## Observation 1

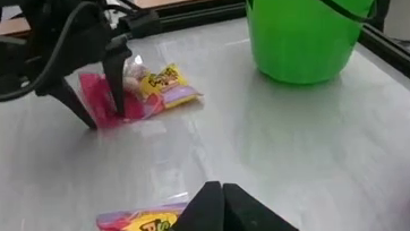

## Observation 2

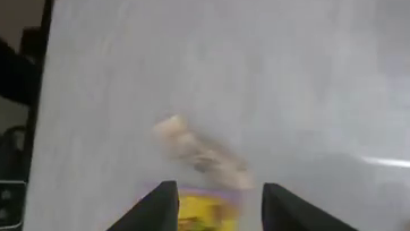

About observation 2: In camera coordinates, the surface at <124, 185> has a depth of 29.8 centimetres.
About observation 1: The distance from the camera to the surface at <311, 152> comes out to 36.5 centimetres.
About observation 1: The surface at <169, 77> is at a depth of 44.3 centimetres.
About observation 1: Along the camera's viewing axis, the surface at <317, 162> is 35.3 centimetres out.
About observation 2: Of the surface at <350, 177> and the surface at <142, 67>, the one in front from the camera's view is the surface at <350, 177>.
